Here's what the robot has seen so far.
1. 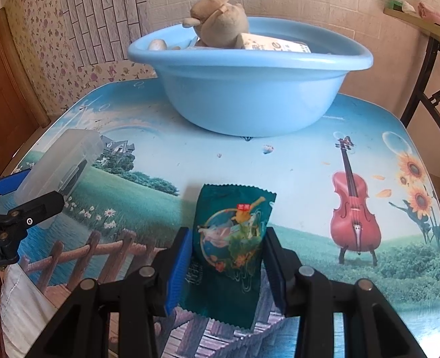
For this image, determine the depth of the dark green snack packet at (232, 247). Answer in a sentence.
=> Its depth is about 10.8 cm.
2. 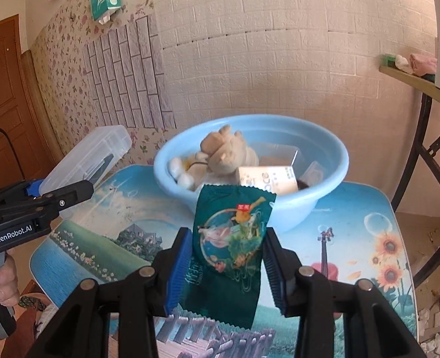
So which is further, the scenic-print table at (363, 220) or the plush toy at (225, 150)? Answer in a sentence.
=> The scenic-print table is deeper.
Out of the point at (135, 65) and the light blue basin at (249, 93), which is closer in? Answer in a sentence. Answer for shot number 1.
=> The light blue basin at (249, 93) is closest.
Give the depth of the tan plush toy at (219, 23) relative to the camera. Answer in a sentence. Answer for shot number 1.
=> The camera is 11.6 cm from the tan plush toy at (219, 23).
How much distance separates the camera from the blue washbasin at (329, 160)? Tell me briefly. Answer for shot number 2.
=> Estimated at 24.3 cm.
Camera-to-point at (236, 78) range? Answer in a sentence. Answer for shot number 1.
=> The depth is 12.2 cm.
